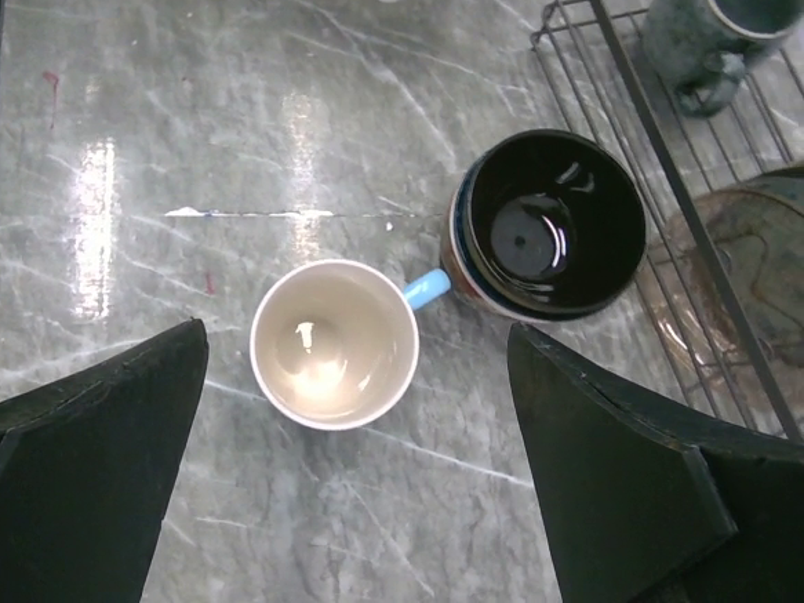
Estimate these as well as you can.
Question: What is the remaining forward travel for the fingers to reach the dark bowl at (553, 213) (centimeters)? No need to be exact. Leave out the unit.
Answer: 18

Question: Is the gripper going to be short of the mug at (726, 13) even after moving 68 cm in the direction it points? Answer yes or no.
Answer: No

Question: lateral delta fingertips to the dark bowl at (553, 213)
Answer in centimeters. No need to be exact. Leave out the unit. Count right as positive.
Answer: +12

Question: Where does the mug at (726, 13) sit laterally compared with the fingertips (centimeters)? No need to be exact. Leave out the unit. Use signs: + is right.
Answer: +27

